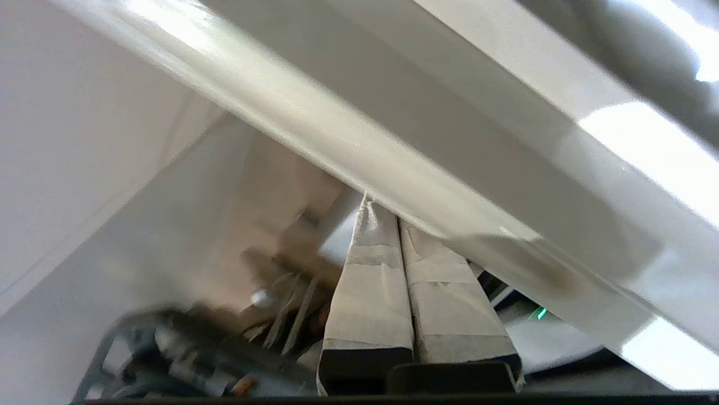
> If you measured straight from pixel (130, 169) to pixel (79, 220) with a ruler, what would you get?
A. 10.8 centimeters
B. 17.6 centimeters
A
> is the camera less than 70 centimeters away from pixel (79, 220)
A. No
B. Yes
B
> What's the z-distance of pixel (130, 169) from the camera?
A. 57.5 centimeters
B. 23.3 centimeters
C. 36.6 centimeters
A
